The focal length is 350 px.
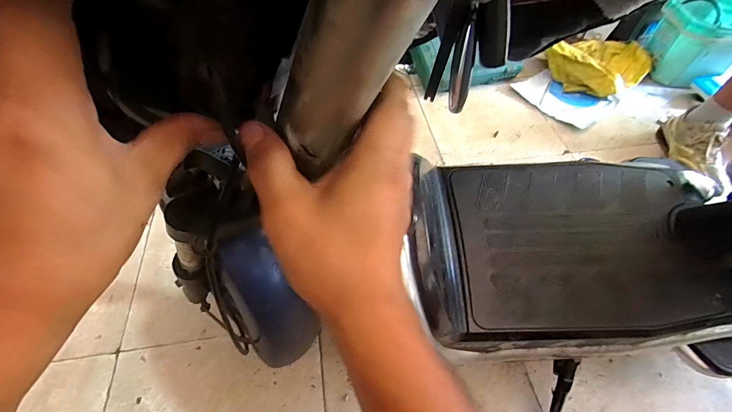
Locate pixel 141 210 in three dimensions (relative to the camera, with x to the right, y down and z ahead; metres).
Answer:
(-0.107, 0.002, 0.166)

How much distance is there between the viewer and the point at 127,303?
0.751 metres

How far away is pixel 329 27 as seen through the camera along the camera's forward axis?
14.8 centimetres

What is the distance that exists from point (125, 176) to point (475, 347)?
444 millimetres

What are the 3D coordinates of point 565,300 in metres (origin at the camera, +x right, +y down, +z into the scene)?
(0.263, 0.124, 0.459)

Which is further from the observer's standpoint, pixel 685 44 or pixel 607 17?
pixel 685 44

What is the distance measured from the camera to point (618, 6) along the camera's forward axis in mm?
506

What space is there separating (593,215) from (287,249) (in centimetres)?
50.5

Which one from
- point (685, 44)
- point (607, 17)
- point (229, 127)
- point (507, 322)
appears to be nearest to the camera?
point (229, 127)

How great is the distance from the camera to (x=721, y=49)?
1.156m

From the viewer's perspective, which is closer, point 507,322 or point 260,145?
point 260,145

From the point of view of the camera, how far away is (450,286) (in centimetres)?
44.9

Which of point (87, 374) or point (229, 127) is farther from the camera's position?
point (87, 374)

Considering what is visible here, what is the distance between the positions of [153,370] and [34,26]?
0.749 m

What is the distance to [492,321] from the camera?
44.2cm

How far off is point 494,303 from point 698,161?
3.056ft

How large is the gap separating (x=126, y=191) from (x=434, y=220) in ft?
1.276

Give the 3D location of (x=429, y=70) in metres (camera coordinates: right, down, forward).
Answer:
(0.216, -0.461, 1.178)

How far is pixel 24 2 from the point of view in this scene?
0.392 feet

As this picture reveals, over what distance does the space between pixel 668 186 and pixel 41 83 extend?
0.726 meters

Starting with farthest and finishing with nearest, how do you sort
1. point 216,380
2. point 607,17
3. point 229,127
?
point 216,380, point 607,17, point 229,127

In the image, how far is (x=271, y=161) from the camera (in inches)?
7.33

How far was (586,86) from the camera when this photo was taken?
3.962 ft
